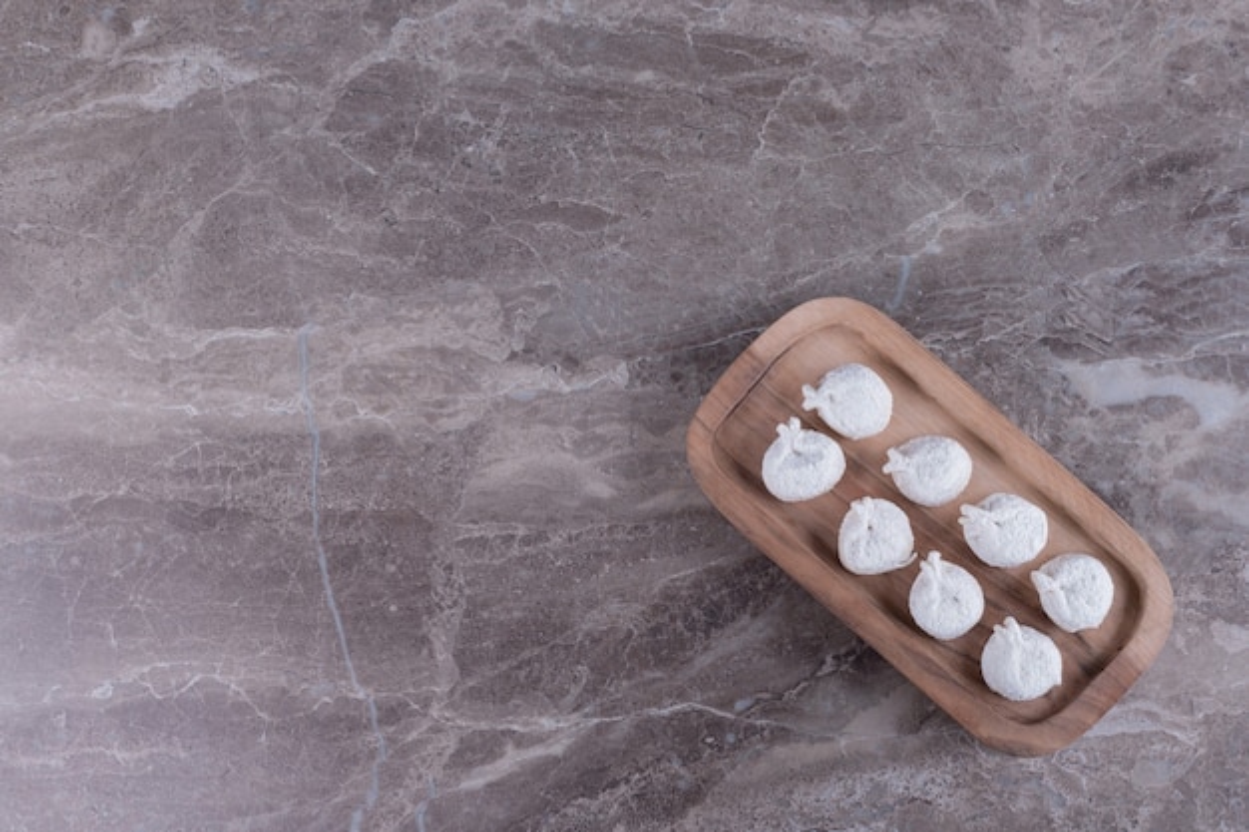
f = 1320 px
How far is the raw dumpling located at [930, 469] located from the wooden board located at [934, 529]? Roughly is fine. Tell me briefly.
~0.04 m
What's the depth to the wooden board located at [934, 529]? Roughly is fine. Tell me briefly.
0.72 m, roughly.
Looking at this photo, what's the depth of the raw dumpling located at [930, 469]? Roughly is fine. Tell me briefly.
Close to 0.70 m.
Find the distance between the surface at [294, 184] and the surface at [1098, 106]. Roughly is fine. Tell me briefly.
approx 0.47 m
